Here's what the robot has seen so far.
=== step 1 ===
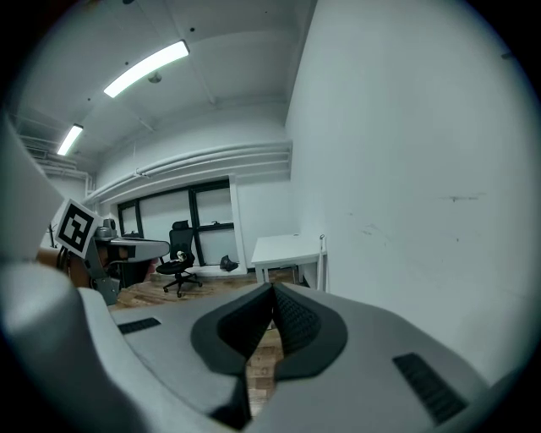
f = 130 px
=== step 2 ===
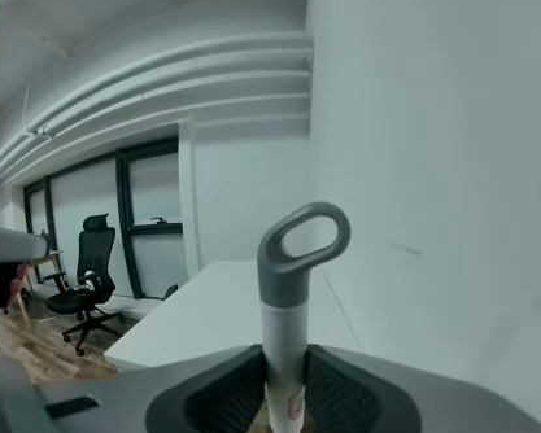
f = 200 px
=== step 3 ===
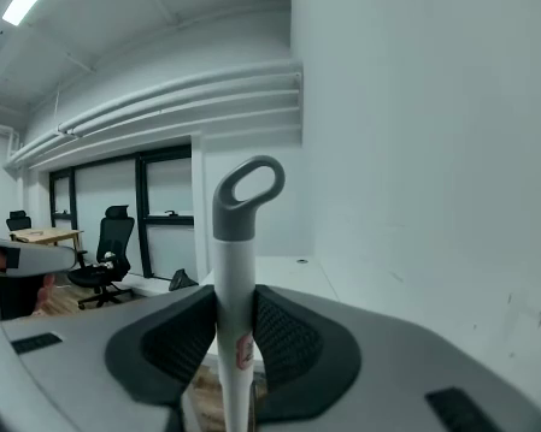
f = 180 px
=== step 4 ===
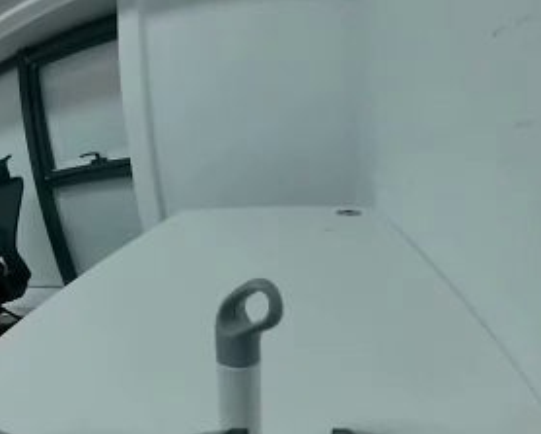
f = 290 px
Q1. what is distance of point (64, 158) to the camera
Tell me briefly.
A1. 6.0 ft or so.

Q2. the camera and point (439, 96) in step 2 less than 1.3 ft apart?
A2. Yes.

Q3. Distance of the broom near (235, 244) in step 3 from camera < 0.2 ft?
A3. No.

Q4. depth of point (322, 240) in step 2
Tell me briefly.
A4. It's 3.0 ft away.

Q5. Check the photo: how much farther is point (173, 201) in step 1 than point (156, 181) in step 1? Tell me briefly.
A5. My estimate is 1.2 ft.

